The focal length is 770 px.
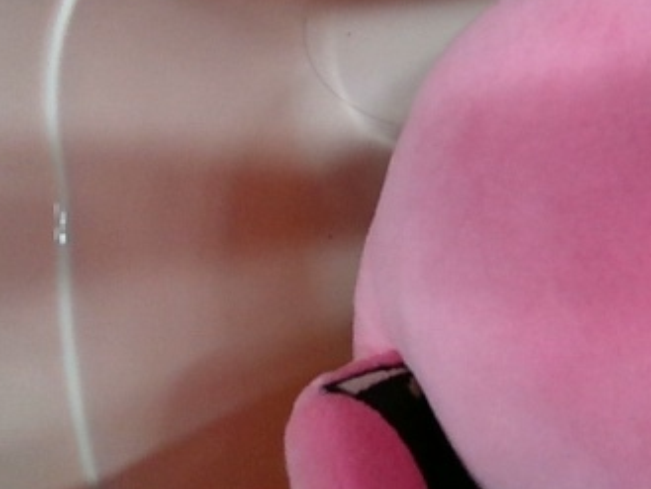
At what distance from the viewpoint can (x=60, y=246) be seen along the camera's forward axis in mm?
154

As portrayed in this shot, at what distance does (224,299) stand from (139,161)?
45mm

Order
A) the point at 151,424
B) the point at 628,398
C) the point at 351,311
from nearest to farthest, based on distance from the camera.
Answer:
the point at 628,398
the point at 151,424
the point at 351,311

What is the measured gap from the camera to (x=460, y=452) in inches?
4.48

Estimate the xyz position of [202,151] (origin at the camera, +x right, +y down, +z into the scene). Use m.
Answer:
(-0.028, -0.022, 0.187)

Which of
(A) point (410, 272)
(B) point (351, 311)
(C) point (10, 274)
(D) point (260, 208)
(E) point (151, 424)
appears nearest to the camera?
(A) point (410, 272)

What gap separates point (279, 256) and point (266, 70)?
5.0cm

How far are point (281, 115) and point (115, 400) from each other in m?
0.087

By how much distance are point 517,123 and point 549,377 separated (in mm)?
36

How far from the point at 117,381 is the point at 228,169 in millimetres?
58

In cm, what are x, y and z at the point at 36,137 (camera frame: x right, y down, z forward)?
(-5.1, -1.9, 14.6)

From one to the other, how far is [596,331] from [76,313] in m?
0.102

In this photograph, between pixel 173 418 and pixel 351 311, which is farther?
pixel 351 311

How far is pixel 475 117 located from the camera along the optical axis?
112 millimetres

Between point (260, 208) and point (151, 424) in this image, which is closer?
point (151, 424)

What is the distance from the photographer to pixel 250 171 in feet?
0.667

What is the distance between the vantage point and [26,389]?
15.0 centimetres

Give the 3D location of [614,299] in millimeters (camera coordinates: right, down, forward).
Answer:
(38, 7, 98)

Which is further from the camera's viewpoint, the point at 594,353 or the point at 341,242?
the point at 341,242

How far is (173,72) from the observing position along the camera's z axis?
171 mm

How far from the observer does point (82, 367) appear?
6.29 inches

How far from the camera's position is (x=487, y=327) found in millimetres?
107

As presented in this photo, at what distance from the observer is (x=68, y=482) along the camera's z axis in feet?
0.518
